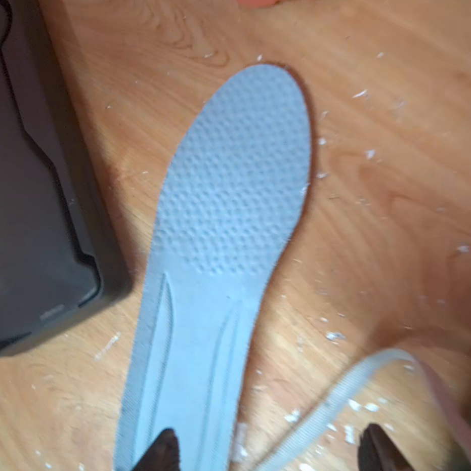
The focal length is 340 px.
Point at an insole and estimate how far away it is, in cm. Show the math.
Position in the image: (228, 219)
Edge pixels: (143, 286), (257, 318)
Apparent size = sqrt((257 - 143)**2 + (318 - 286)**2) = 118 px
True size ~ 6.7 cm
Distance from the camera = focal length * true size / apparent size = 340 * 6.7 / 118 = 19.3 cm
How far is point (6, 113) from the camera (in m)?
0.21
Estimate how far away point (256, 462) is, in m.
0.18
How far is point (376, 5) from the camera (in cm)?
19.1
